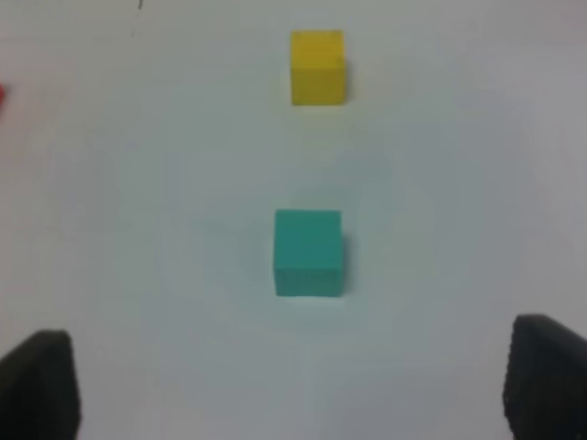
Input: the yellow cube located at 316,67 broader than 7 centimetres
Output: Nope
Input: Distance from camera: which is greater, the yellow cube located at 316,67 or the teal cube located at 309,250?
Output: yellow cube
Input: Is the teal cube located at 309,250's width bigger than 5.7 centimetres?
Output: Nope
